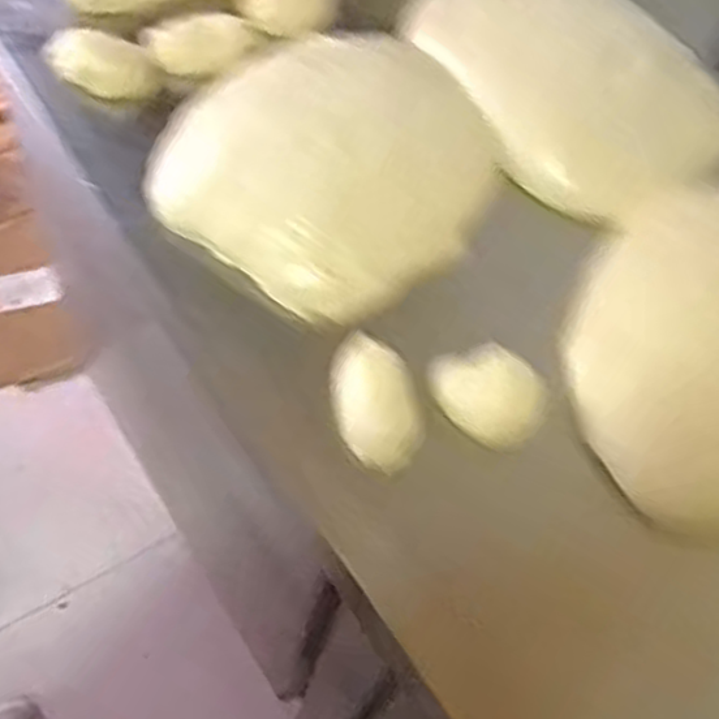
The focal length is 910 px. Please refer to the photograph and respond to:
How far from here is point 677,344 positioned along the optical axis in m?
0.774

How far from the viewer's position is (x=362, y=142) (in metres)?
0.763

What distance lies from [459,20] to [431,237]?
0.994 ft

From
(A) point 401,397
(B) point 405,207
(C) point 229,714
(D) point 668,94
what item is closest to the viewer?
(A) point 401,397

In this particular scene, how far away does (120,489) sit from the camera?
4.693ft

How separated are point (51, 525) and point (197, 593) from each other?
0.898 ft

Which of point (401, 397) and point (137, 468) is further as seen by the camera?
point (137, 468)

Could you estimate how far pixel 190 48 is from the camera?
2.778ft

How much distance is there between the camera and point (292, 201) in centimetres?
72.1

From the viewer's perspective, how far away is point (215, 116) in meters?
0.786

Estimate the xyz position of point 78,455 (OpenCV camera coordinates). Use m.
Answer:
(-0.451, 0.155, 1.471)

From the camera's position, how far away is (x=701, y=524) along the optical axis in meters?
0.695

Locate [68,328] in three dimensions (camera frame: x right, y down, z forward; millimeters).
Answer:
(-486, -50, 1541)

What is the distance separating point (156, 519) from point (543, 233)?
0.829 metres

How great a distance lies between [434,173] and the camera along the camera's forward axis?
78.3cm

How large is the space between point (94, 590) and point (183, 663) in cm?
18.2

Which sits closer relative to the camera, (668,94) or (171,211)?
(171,211)

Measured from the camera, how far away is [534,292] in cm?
81.0

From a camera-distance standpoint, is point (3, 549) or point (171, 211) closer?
point (171, 211)

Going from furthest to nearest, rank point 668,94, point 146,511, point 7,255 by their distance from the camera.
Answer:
1. point 7,255
2. point 146,511
3. point 668,94

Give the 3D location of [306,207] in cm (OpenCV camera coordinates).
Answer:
(-4.1, -11.8, 72.1)

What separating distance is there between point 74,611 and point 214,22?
35.22 inches

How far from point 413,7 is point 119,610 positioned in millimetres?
930
